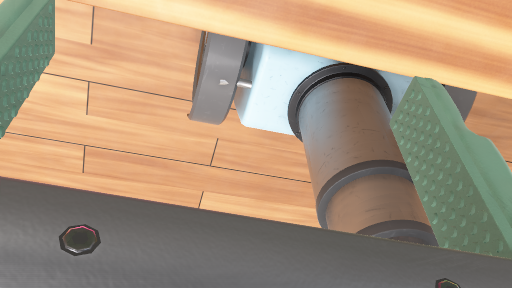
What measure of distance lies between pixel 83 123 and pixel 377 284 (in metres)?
1.373

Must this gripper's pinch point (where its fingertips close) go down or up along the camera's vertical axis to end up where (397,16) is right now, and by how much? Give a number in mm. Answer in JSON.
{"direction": "up", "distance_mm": 80}

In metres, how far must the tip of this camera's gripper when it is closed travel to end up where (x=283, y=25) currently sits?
0.257

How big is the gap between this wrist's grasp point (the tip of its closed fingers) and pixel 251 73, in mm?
761

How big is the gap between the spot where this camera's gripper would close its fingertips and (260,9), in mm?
250

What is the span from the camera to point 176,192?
1527mm

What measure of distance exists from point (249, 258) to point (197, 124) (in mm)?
1315

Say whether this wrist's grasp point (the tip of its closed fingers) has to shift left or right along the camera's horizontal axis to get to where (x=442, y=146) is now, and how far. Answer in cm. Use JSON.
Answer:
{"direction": "right", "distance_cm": 5.6}

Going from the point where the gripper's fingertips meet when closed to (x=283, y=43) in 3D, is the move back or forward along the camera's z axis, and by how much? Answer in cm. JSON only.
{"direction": "forward", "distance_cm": 25.5}

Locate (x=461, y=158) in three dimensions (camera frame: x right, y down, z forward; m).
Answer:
(0.052, 0.004, 0.122)

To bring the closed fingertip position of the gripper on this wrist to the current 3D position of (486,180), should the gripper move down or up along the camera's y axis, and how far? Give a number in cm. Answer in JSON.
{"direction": "down", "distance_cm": 3.4}

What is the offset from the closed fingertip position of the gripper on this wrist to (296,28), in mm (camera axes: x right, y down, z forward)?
(39, -71, 247)

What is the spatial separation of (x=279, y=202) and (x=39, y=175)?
2.461 feet

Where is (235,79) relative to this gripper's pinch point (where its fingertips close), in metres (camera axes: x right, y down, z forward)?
(-0.032, -0.092, 0.717)

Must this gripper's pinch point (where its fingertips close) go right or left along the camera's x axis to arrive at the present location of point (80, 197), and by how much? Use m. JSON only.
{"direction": "left", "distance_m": 0.018}

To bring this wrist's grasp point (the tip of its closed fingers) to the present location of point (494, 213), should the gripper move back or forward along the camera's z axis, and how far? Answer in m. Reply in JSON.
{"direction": "back", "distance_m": 0.043}

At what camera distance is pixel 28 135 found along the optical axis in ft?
4.455

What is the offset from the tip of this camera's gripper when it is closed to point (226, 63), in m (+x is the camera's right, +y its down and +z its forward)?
(-0.047, -0.118, 0.699)

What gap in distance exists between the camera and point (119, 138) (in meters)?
1.381

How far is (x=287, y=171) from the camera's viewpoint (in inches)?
58.89
